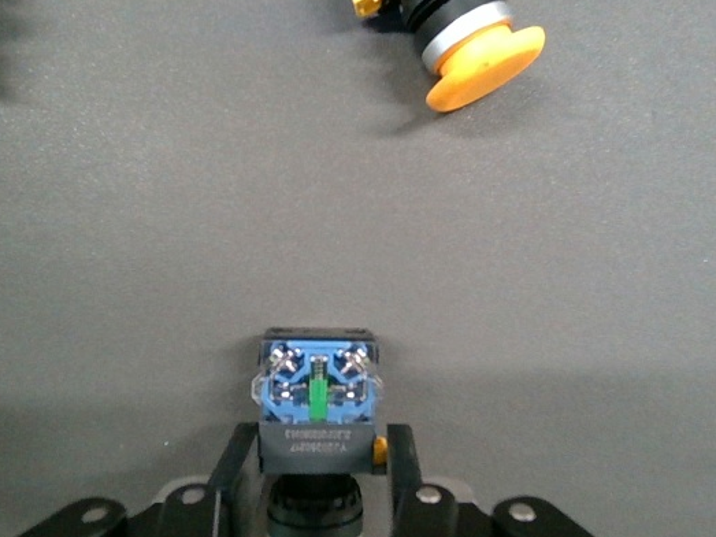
Operator: What's the camera depth reading for the yellow-capped button seen at x=318, y=417 in inches? Format: JSON
Robot: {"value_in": 5.8}
Operator: What's the depth of pixel x=477, y=95 in this frame in inches? Format: JSON
Robot: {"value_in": 6.7}
Operator: Tell me how far into the scene pixel x=196, y=10 sits, measured from the camera. Measure in inches. Format: JSON
Robot: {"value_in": 6.7}
Operator: From this vantage point, how far off is pixel x=523, y=192 in inches? Format: JSON
Robot: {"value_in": 7.2}
Operator: depth from camera for pixel x=182, y=144
Measure in inches. Format: JSON
Robot: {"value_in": 6.7}
Operator: Could you estimate how far pixel x=70, y=171 is from the camera in inches? Format: JSON
Robot: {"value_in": 6.5}
